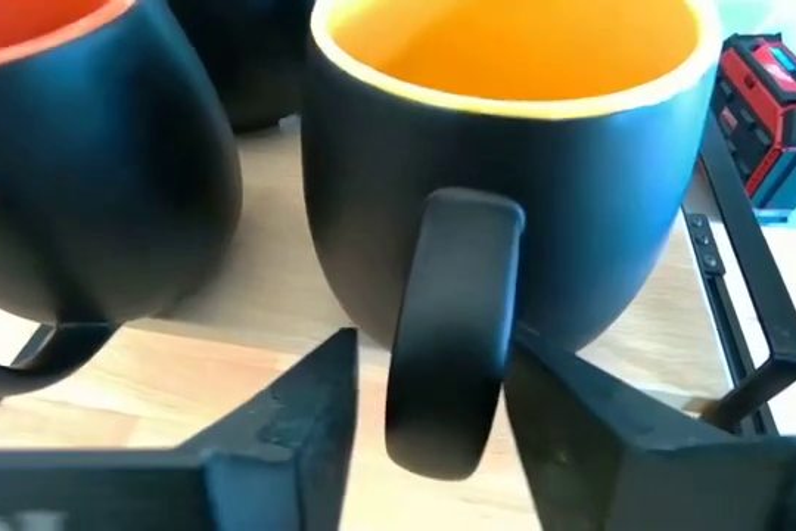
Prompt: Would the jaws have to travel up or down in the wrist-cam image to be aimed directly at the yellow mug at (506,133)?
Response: Up.

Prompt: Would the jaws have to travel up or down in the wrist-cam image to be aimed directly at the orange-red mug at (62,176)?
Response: Up.

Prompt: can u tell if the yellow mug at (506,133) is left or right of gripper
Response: Right.

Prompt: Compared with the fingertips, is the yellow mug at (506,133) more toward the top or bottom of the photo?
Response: Top.

